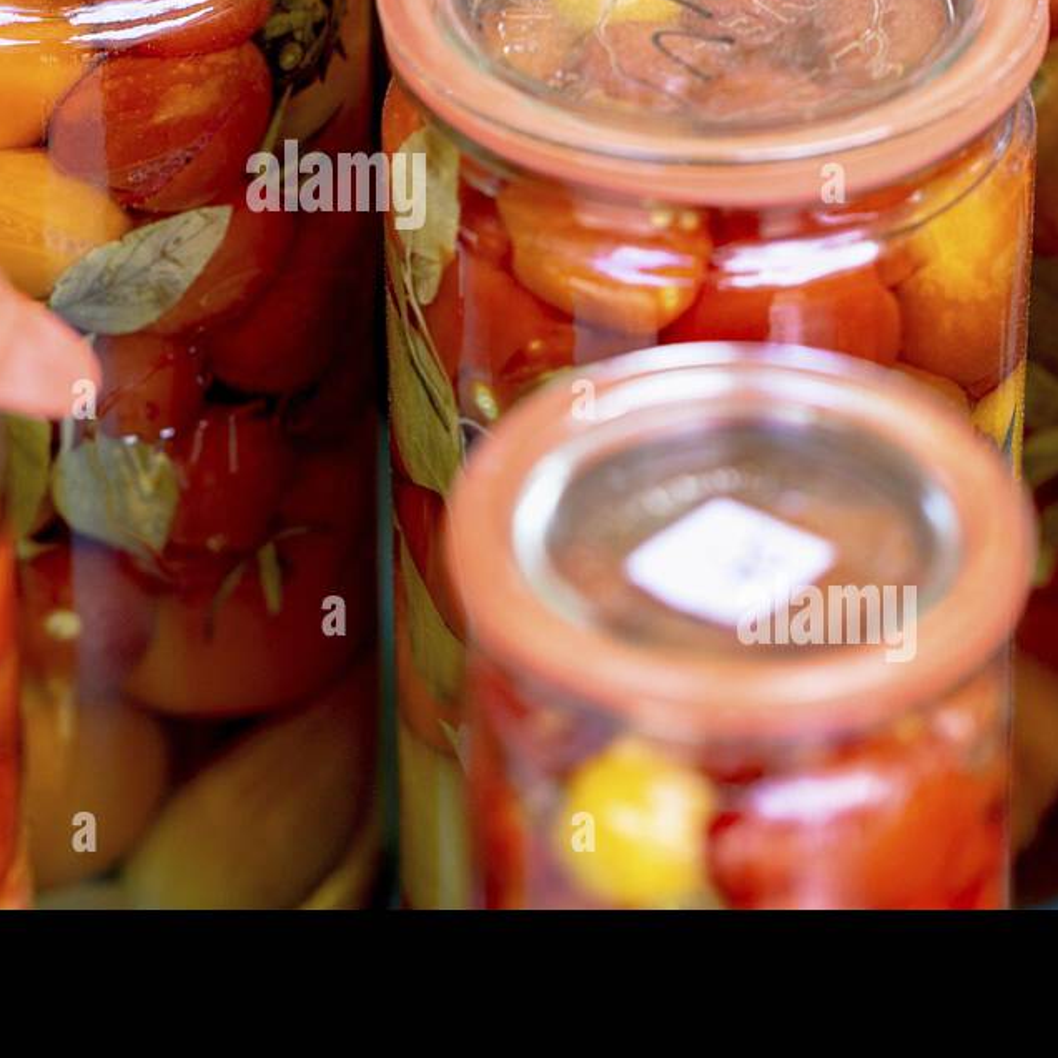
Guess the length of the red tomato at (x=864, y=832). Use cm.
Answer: 3.6 centimeters
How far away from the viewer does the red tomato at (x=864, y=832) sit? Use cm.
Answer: 57.9 centimeters
